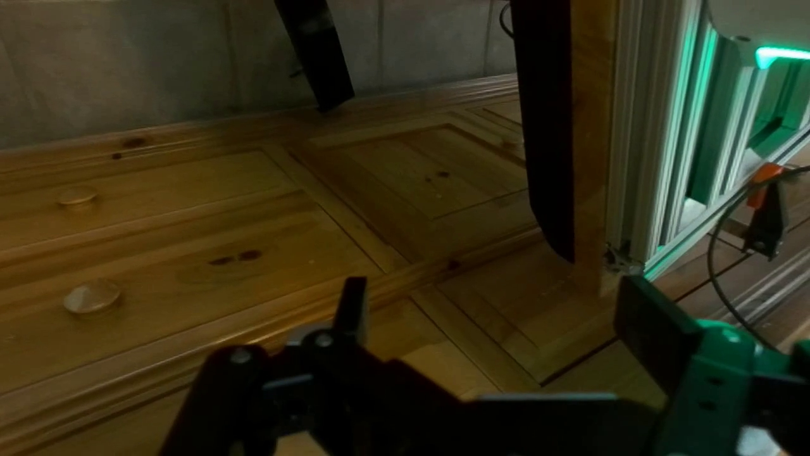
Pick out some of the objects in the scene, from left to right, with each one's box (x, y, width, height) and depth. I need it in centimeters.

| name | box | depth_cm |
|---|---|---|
| wooden board | [0, 191, 378, 201] | 47.7 |
| wooden cabinet | [0, 79, 542, 374] | 49.5 |
| wooden board | [33, 300, 465, 156] | 43.6 |
| wooden board | [291, 116, 244, 146] | 69.8 |
| wooden board | [438, 243, 175, 139] | 48.4 |
| wooden board | [571, 0, 47, 296] | 29.3 |
| aluminum profile frame | [629, 0, 73, 259] | 28.7 |
| aluminum profile frame | [661, 10, 58, 234] | 30.8 |

